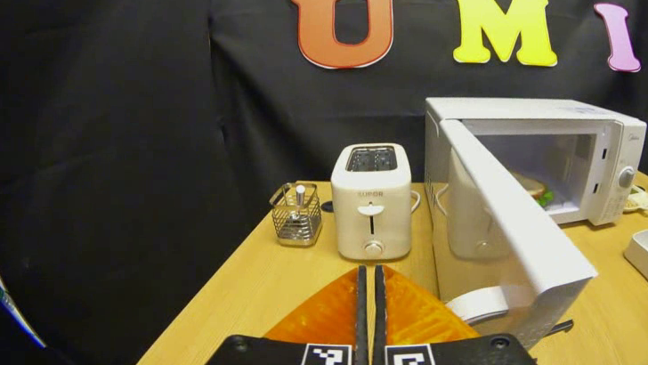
front-most of the swung-out microwave door seen at (515, 225), the surface at (348, 5) = The swung-out microwave door seen at (515, 225).
front-most of the surface at (346, 162), the surface at (190, 238) = The surface at (346, 162).
front-most of the surface at (539, 20), the surface at (602, 153) = The surface at (602, 153).
front-most of the surface at (309, 52), the surface at (212, 336) = The surface at (212, 336).
